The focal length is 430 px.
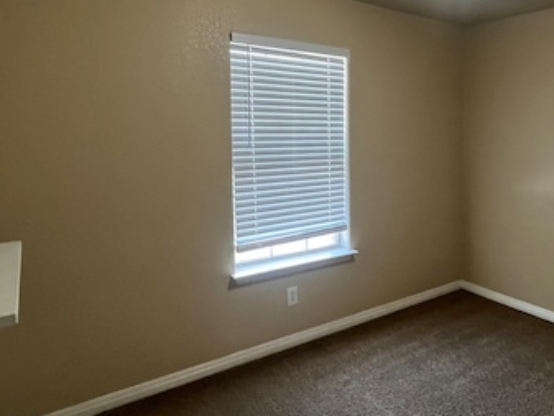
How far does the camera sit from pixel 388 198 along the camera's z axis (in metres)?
3.25

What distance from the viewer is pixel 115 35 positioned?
7.39 ft

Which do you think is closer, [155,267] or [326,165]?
[155,267]

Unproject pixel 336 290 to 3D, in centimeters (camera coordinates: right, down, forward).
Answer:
(46, 57, 311)

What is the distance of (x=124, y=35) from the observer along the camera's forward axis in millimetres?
2268

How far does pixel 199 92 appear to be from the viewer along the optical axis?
2.47 metres

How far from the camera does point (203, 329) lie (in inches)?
106

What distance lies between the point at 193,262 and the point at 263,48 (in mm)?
1351

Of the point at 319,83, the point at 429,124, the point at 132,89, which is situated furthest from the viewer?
the point at 429,124

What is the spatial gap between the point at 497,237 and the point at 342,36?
82.8 inches

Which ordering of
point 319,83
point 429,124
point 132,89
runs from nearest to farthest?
point 132,89, point 319,83, point 429,124

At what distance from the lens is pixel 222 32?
97.3 inches

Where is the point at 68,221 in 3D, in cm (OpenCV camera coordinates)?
(-98, 4, 230)

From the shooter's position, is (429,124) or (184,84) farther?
(429,124)

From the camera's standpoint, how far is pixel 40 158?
2.21m

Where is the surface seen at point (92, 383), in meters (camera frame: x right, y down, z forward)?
(-0.89, 0.86, 2.47)

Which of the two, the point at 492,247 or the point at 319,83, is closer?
the point at 319,83

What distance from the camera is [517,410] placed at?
6.97ft

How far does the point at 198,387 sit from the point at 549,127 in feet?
9.61

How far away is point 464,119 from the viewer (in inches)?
138

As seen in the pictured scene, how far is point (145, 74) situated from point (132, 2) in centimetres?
37

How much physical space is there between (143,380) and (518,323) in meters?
2.55

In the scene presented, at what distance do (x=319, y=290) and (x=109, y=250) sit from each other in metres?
1.36
